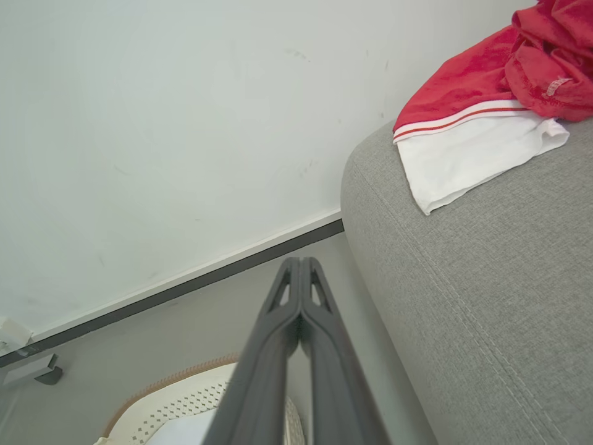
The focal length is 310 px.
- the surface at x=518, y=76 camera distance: 263 mm.
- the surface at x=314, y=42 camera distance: 570 mm.
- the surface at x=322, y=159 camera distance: 701 mm.
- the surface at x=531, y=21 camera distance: 250 mm.
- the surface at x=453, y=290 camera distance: 216 mm.
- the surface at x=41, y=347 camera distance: 890 mm.
